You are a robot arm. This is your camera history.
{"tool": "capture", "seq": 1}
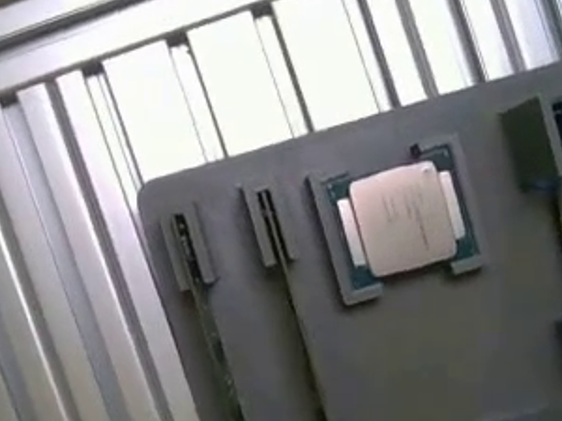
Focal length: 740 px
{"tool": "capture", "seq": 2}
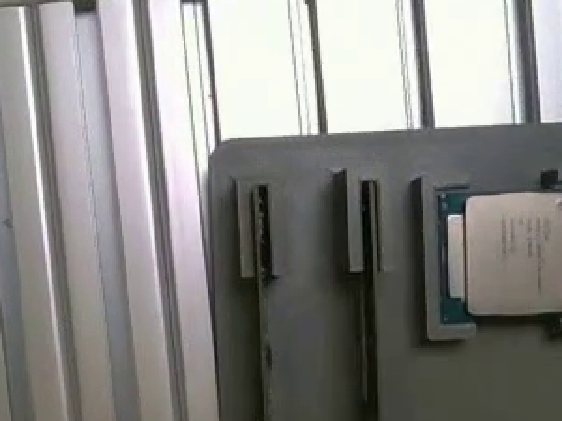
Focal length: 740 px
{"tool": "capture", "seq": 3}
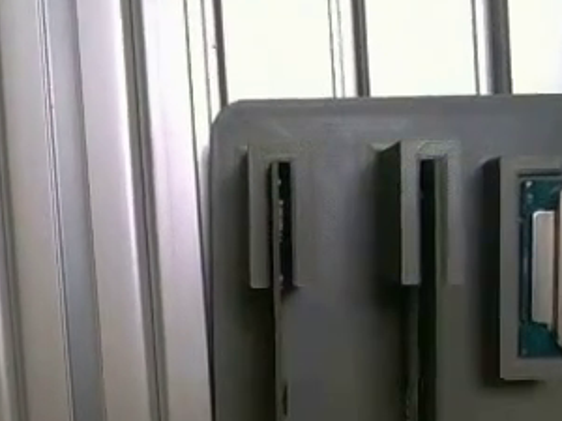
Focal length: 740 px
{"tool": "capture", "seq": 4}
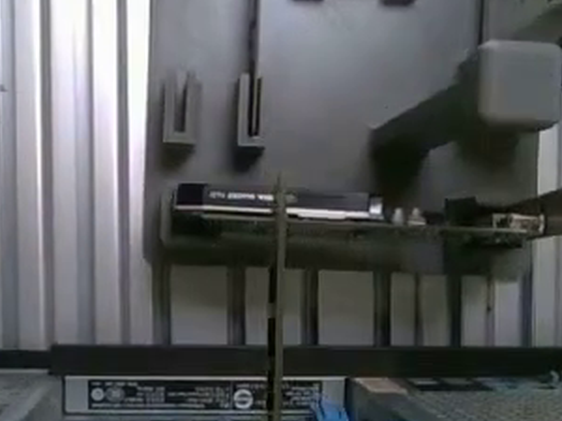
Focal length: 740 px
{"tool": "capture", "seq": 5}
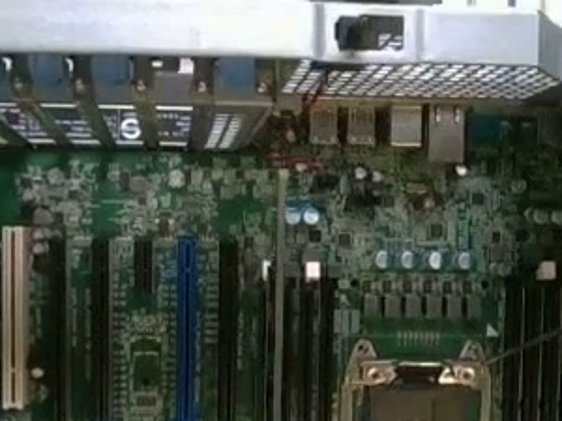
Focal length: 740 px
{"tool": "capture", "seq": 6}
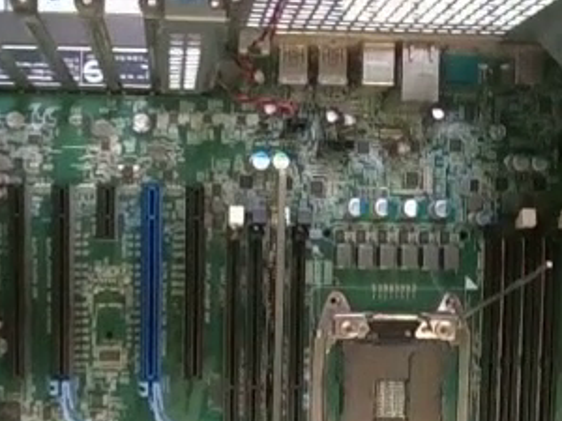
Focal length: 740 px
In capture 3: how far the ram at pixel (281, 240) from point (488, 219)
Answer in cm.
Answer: approx 5.7 cm
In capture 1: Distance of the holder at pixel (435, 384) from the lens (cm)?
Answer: Maybe 32.4 cm.
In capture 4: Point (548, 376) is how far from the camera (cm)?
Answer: That's 38.4 cm.
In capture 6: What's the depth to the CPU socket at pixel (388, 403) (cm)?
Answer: Somewhere near 35.5 cm.
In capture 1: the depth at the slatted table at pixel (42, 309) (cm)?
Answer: Around 32.0 cm.
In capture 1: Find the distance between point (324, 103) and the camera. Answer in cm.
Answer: That's 33.6 cm.
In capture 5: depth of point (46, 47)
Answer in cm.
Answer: About 20.6 cm from the camera.
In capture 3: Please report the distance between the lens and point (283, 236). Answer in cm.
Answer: 18.5 cm, roughly.
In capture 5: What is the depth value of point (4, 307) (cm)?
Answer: I'd say 33.3 cm.
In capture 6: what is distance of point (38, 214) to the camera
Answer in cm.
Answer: Somewhere near 33.6 cm.
